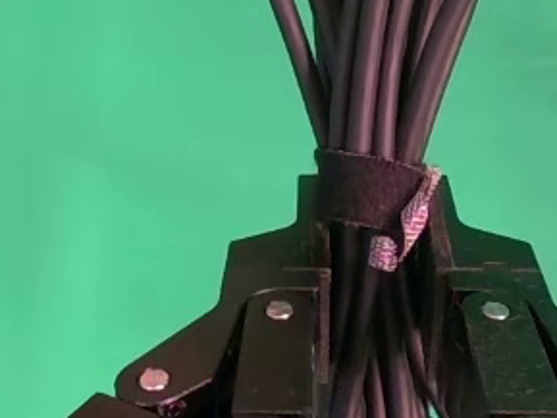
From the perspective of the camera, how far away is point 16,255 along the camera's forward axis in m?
0.371

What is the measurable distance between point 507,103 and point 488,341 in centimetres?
18.9

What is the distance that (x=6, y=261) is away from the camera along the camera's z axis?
37.4 cm

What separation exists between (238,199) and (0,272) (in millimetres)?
121

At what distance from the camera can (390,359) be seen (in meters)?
0.148

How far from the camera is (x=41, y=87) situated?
34.9cm

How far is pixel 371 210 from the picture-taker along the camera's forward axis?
0.140 m

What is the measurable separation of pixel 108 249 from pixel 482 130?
0.531 feet

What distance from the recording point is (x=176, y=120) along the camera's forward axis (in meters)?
0.331

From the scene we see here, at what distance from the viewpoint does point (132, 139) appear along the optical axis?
339mm

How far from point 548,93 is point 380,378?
0.166 metres

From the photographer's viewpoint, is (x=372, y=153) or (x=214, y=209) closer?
(x=372, y=153)

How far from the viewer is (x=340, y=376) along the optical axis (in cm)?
14.8

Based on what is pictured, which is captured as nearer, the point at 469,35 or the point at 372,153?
the point at 372,153

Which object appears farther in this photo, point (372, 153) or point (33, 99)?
point (33, 99)

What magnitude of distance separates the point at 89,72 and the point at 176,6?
4.7cm

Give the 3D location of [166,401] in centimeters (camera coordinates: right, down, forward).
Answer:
(-1.4, 2.4, 10.5)

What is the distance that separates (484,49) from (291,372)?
20.5 cm

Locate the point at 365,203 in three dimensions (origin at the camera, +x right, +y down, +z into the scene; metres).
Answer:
(0.015, -0.001, 0.140)

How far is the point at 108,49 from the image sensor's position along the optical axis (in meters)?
0.334

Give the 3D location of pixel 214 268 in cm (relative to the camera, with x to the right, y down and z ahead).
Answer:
(-2.5, 2.4, 33.9)
